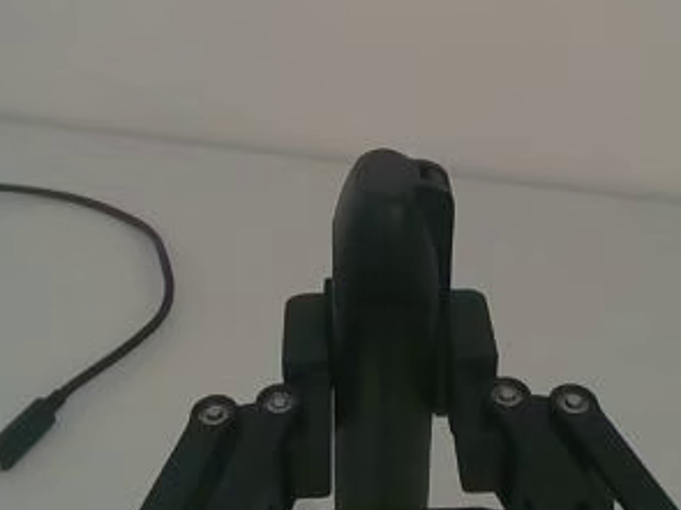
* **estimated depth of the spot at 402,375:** 0.158 m
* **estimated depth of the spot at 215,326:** 0.394 m
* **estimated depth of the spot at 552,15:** 0.510 m
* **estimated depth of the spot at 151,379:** 0.365 m
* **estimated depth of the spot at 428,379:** 0.160 m
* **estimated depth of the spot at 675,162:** 0.542 m
